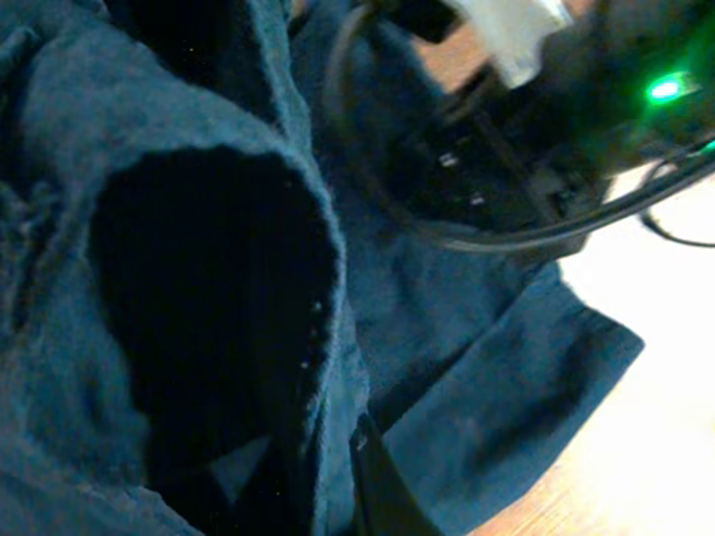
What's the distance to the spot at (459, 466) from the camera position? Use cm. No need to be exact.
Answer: 23 centimeters.
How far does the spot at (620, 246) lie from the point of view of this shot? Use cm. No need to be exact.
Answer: 29 centimeters.
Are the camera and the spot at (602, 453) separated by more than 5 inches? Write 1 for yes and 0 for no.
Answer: 1
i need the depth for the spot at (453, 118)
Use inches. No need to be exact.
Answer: 7 inches.
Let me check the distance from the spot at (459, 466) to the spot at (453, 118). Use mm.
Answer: 159 millimeters.
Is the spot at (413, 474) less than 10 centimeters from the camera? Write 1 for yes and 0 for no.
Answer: 0
